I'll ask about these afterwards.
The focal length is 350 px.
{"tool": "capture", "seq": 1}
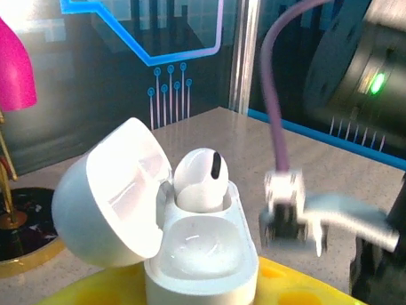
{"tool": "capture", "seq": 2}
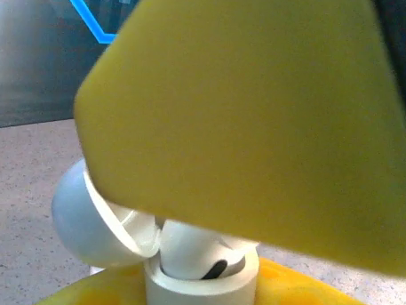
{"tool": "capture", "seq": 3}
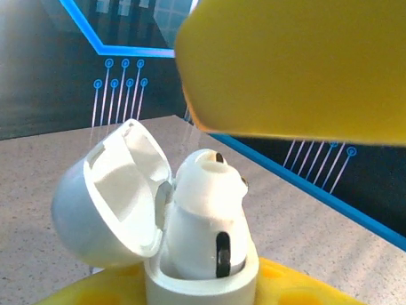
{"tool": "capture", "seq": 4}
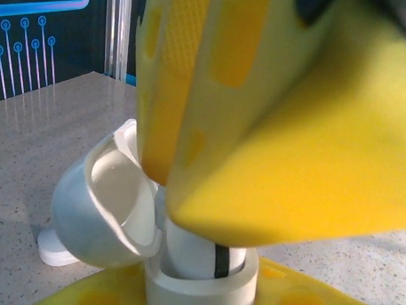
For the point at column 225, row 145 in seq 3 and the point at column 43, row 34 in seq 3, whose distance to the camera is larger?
the point at column 225, row 145 in seq 3
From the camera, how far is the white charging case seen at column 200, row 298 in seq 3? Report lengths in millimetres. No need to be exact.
54 mm
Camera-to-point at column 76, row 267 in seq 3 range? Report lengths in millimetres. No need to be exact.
358 mm
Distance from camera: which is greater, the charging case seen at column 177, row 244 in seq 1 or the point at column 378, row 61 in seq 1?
the point at column 378, row 61 in seq 1
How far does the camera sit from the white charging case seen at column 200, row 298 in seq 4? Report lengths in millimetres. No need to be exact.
54 mm
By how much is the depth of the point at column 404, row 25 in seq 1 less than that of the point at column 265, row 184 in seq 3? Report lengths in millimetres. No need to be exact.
493 mm
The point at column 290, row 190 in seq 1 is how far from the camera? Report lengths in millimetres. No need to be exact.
197 mm
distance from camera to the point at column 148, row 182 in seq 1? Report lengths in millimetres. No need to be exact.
79 mm
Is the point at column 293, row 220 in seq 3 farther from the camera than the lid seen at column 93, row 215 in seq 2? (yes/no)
yes
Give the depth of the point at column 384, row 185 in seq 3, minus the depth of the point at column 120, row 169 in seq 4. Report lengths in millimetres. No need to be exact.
551 mm
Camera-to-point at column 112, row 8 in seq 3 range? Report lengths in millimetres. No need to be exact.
577 mm
